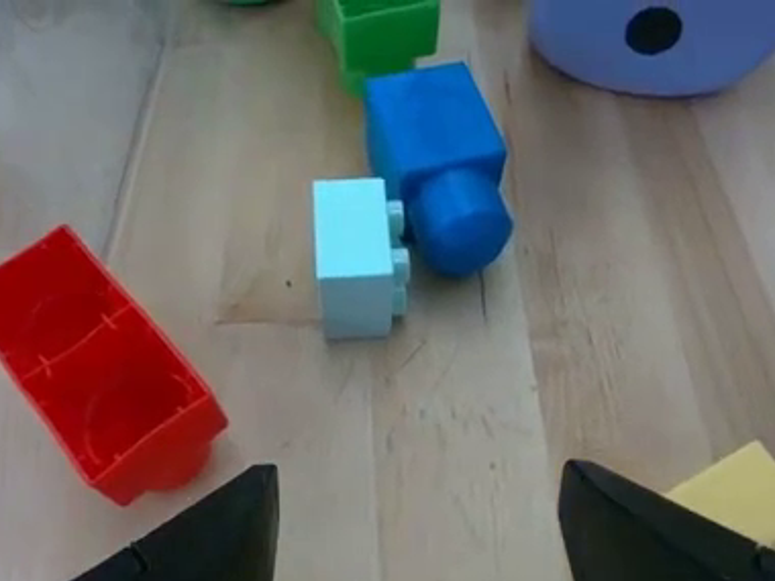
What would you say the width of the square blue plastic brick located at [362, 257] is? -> 2.3 cm or so.
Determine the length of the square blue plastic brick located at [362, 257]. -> I'd guess 4.2 cm.
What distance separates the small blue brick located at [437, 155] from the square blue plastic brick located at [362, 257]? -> Looks like 4.0 cm.
